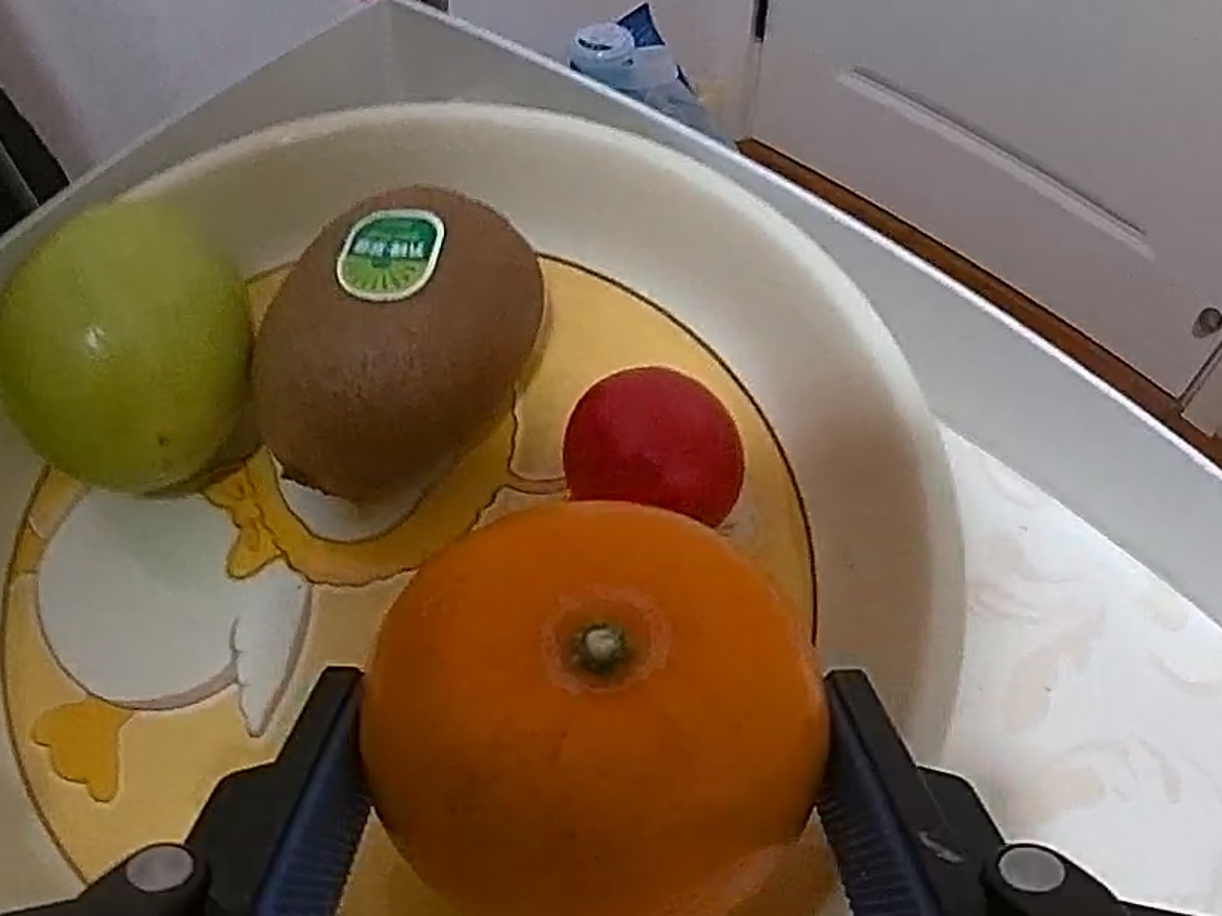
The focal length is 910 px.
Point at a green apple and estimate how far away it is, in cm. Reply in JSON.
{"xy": [126, 346], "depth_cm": 14.2}
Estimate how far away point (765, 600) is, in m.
0.103
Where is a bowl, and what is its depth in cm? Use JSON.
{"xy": [899, 398], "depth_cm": 14.9}
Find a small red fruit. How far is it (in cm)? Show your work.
Position in the image: (654, 446)
Edges: (567, 423), (745, 458)
Size in the image = sqrt((745 - 567)**2 + (458 - 423)**2) = 181 px
Real size ~ 3.1 cm
Depth = focal length * real size / size in the image = 910 * 3.1 / 181 = 15.6 cm
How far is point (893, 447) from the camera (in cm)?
14.7
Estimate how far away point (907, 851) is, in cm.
7.9
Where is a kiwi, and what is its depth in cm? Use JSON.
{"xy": [401, 346], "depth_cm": 15.2}
